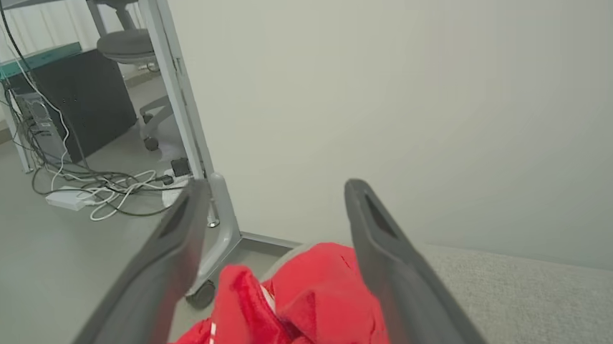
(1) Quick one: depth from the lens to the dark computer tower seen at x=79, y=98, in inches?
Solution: 57.5 inches.
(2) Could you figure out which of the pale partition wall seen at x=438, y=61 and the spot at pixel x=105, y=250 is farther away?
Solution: The spot at pixel x=105, y=250.
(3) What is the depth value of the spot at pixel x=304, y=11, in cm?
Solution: 53.9 centimeters.
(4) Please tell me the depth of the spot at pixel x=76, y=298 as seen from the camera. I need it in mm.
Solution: 879 millimeters.
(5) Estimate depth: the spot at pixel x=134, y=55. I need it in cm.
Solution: 137.6 centimeters.
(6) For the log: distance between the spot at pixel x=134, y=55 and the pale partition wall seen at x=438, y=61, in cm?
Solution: 128.7 centimeters.
